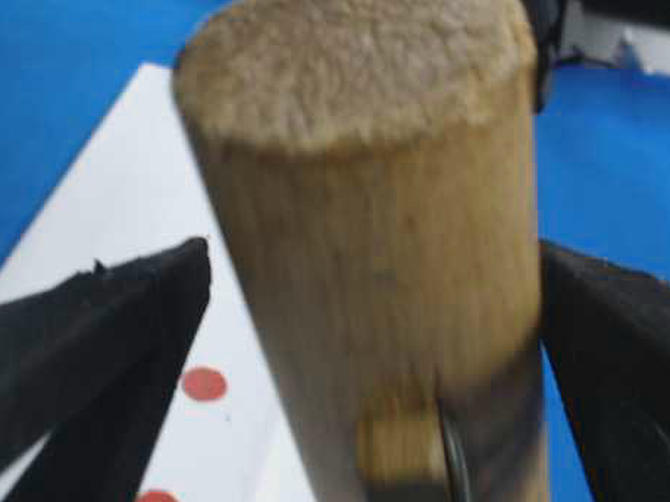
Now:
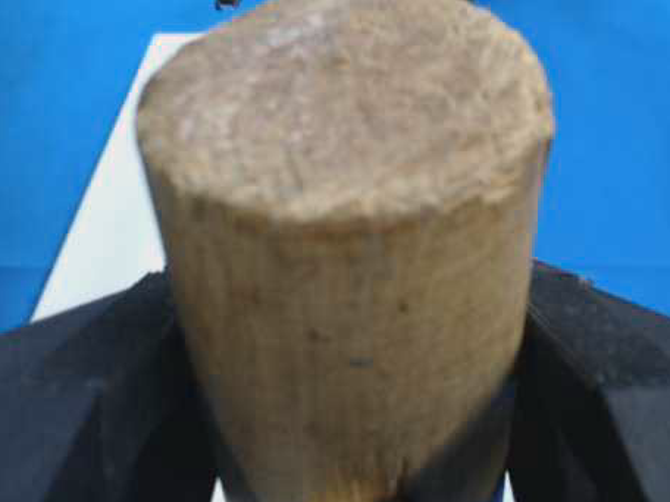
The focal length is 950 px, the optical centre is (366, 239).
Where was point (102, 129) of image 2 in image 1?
[71, 148]
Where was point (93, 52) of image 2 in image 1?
[77, 66]
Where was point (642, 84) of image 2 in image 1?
[614, 224]
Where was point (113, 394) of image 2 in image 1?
on the gripper
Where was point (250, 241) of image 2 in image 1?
moved
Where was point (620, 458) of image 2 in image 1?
on the gripper
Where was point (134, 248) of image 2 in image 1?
hidden
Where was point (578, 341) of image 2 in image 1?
on the gripper
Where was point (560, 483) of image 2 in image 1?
on the gripper
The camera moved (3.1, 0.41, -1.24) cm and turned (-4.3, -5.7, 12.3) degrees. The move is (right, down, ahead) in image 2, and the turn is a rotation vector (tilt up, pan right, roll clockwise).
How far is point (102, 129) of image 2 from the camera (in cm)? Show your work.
Match in image 1: (71, 148)
Lens distortion: small
Corrected for the turn = (71, 148) rotated by (4.3, 5.7, -12.3) degrees = (150, 133)
Parallax in x = 150 − 102 = 48 px
Pixels from centre = 150 − 366 = -216 px
Depth = (focal length × move right − pixels from centre × move ahead) / parallax = (950 × 3.1 − (-216) × (-1.24)) / 48 = (2945 − 267.84) / 48 = 2677.16 / 48 = 55.8 cm
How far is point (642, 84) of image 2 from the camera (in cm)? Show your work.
Match in image 1: (614, 224)
Lens distortion: small
Corrected for the turn = (614, 224) rotated by (4.3, 5.7, -12.3) degrees = (702, 86)
Parallax in x = 702 − 642 = 60 px
Pixels from centre = 702 − 366 = 336 px
Depth = (focal length × move right − pixels from centre × move ahead) / parallax = (950 × 3.1 − 336 × (-1.24)) / 60 = (2945 − (-416.64)) / 60 = 3361.64 / 60 = 56.0 cm
